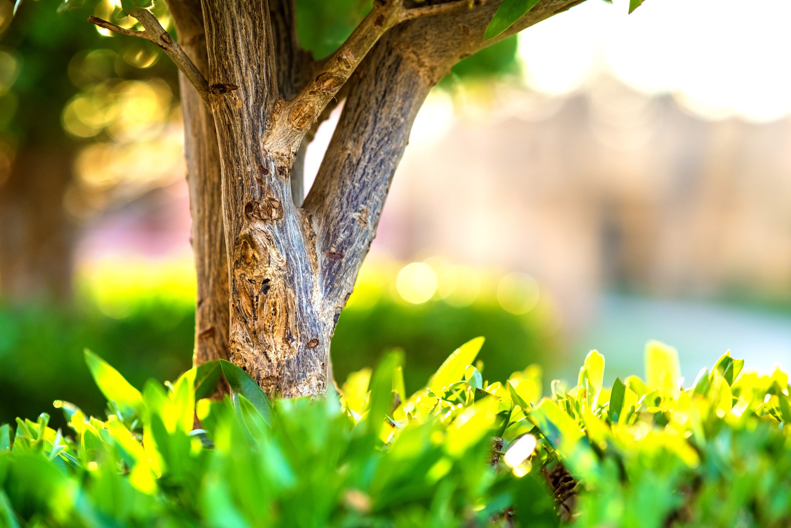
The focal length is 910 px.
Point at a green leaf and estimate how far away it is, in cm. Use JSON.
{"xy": [382, 390], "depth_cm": 55.3}
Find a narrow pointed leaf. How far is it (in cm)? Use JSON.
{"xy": [247, 389], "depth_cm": 65.4}
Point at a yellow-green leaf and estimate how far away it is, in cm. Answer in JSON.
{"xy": [113, 384], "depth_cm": 68.0}
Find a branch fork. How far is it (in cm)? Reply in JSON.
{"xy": [162, 43], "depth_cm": 65.4}
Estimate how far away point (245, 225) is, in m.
0.665
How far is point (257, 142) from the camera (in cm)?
67.6
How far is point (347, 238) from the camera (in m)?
0.716
